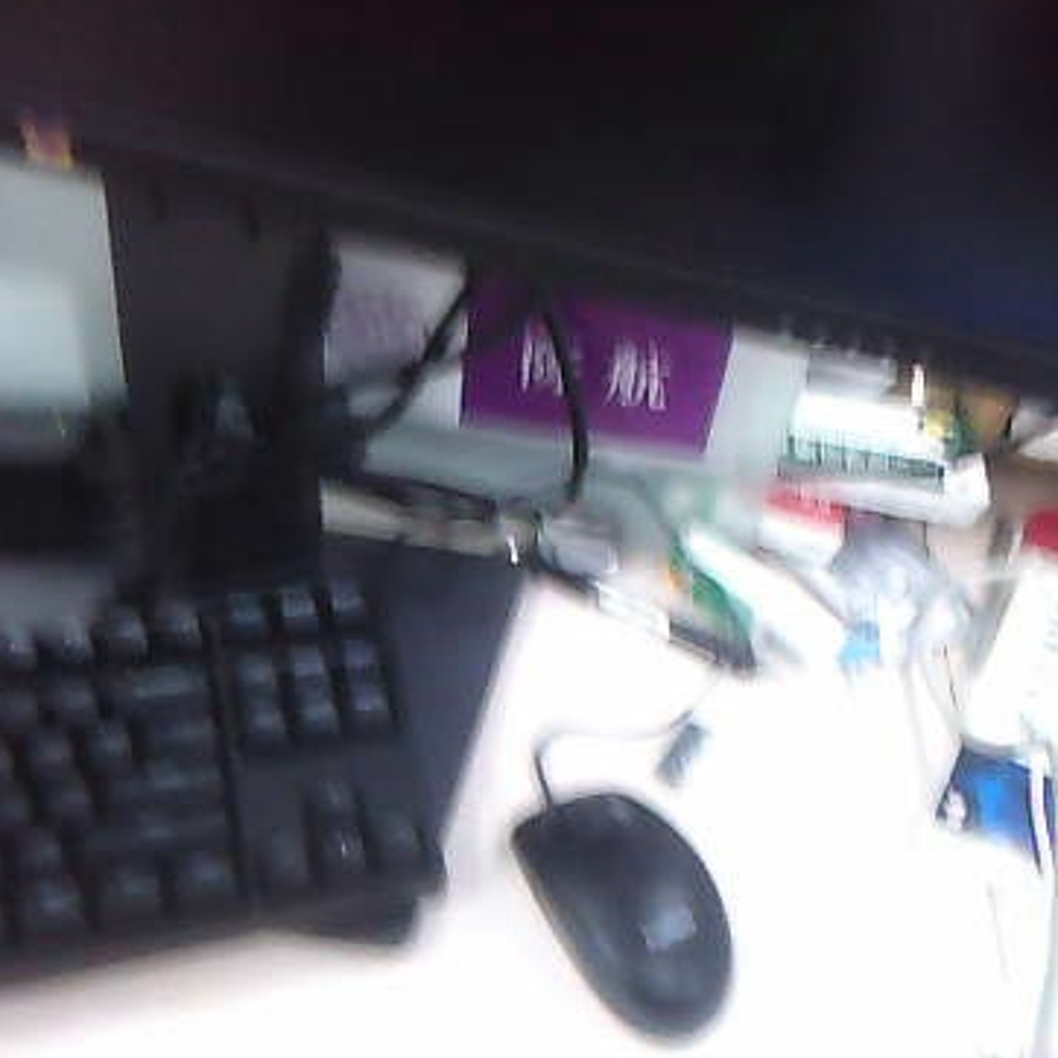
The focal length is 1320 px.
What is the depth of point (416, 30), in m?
0.30
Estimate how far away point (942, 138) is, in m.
0.30
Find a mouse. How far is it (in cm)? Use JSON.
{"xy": [629, 910], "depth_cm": 48.2}
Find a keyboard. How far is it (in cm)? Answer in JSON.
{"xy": [16, 778], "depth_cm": 46.6}
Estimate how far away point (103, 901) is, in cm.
44.3
